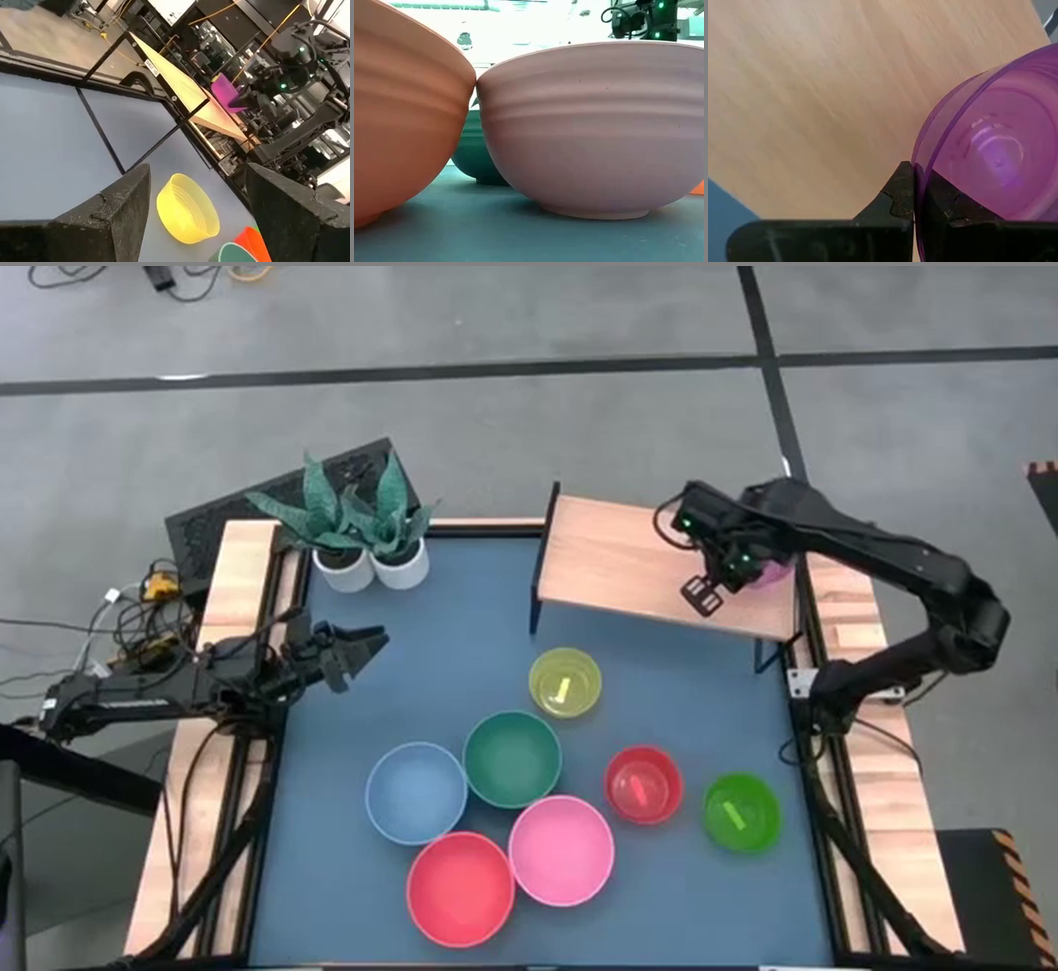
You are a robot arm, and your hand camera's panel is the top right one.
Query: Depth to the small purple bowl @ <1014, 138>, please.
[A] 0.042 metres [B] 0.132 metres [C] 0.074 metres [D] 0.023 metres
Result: [B] 0.132 metres
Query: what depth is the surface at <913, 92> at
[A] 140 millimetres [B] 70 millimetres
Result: [A] 140 millimetres
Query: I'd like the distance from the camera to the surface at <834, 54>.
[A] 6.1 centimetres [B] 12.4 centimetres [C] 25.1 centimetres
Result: [B] 12.4 centimetres
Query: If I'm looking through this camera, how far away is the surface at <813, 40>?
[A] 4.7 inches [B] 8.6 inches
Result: [A] 4.7 inches
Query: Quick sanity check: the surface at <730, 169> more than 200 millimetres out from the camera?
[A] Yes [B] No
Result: [B] No
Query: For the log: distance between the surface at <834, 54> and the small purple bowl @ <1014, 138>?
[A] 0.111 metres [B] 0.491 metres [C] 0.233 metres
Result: [A] 0.111 metres
